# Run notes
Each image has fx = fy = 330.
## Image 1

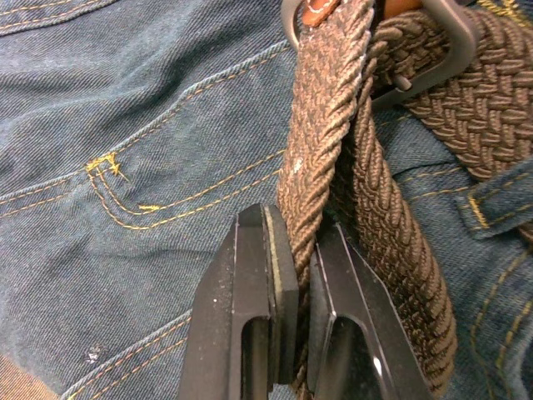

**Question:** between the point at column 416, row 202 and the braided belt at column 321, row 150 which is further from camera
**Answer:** The point at column 416, row 202.

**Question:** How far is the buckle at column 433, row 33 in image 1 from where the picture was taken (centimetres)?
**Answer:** Approx. 7.5 cm.

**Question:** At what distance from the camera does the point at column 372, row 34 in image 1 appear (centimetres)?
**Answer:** Approx. 7.3 cm.

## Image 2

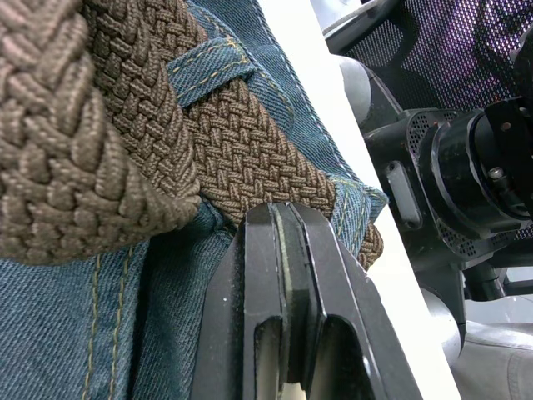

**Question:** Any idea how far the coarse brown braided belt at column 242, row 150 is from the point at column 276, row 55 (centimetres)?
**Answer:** Approx. 5.8 cm.

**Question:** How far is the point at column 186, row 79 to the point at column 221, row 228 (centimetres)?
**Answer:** Approx. 4.2 cm.

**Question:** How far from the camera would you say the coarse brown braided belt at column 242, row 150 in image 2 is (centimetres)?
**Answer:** Approx. 9.3 cm.

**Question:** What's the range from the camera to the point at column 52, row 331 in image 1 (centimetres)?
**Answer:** Approx. 13.7 cm.

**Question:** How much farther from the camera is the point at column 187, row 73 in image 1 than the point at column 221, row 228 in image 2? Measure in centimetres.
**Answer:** 2.5 cm.

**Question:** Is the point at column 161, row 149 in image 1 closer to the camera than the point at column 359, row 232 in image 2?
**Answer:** Nope.

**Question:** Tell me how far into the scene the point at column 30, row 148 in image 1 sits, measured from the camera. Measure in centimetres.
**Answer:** Approx. 14.4 cm.

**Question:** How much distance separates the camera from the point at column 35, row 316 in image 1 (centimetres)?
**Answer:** Approx. 13.9 cm.

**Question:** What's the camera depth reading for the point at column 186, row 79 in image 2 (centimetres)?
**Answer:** Approx. 9.0 cm.

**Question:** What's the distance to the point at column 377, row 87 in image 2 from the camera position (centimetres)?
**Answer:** Approx. 37.3 cm.

